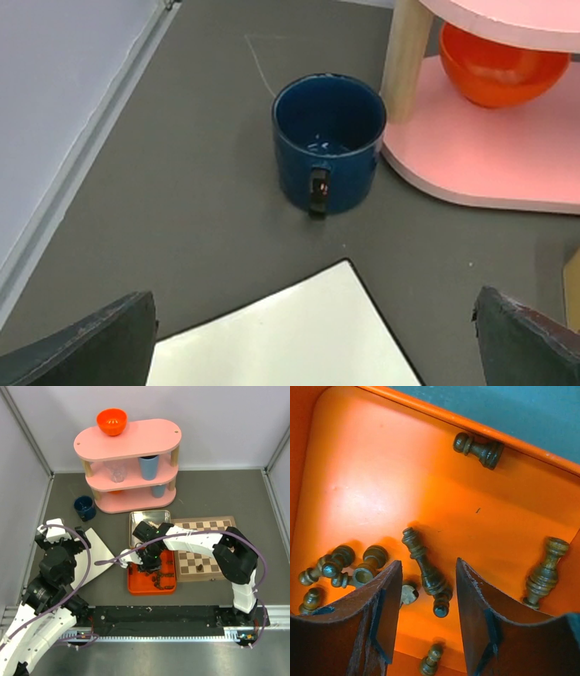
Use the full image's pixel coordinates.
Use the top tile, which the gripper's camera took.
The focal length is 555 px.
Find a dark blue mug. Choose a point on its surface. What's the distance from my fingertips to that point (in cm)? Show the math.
Where the fingertips would meet: at (313, 304), depth ≈ 14.9 cm
Dark blue mug: at (328, 140), depth ≈ 49.3 cm
Forward = object depth − fingertip depth = 49.3 − 14.9 = 34.4 cm
Right of the fingertips ≈ 1.6 cm
Down from the fingertips ≈ -10.1 cm
Straight-line distance = √(forward² + right² + down²) = √(34.4² + 1.6² + (-10.1)²) = 35.9 cm
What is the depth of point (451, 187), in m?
0.464
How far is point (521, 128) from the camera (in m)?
0.500
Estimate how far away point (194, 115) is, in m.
0.541
